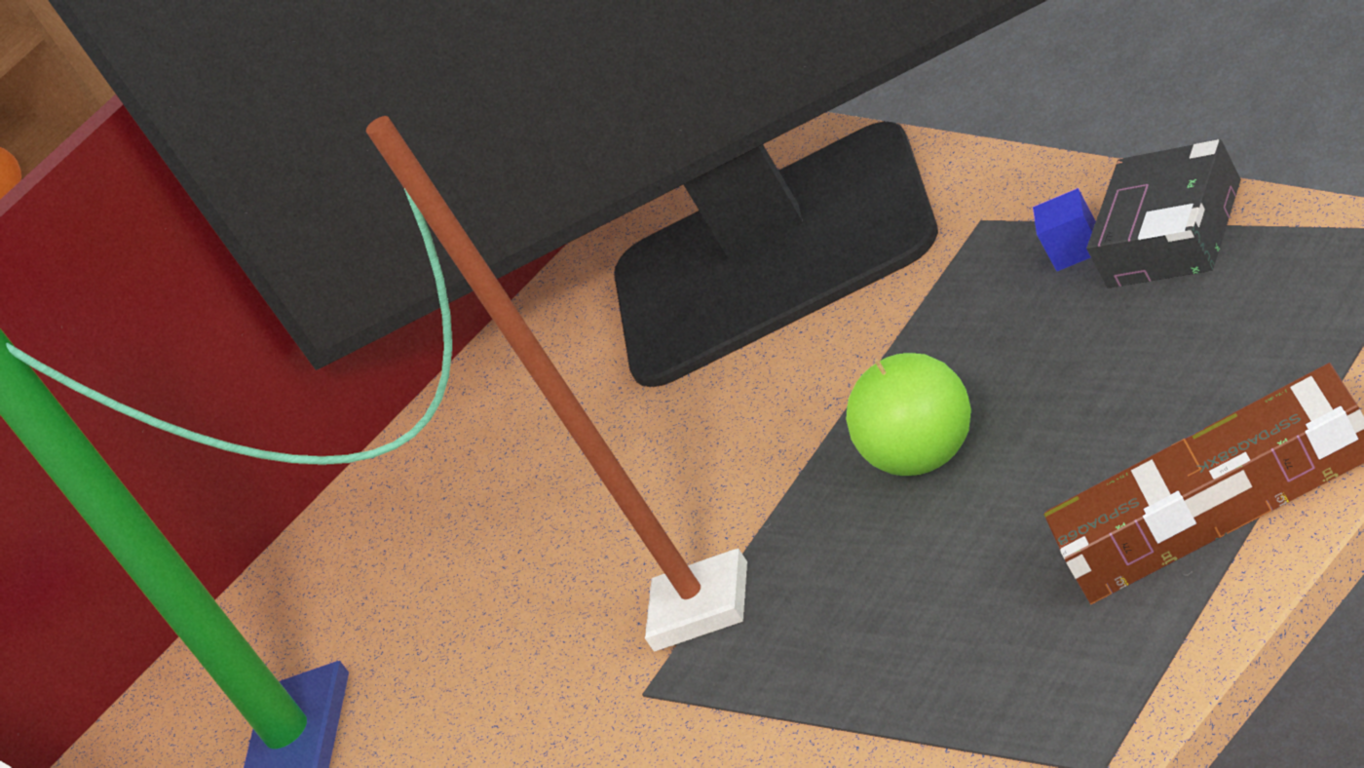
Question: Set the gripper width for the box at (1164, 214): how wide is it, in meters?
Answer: 0.08

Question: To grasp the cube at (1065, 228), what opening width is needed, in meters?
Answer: 0.03

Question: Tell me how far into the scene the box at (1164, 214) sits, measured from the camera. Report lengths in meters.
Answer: 1.85

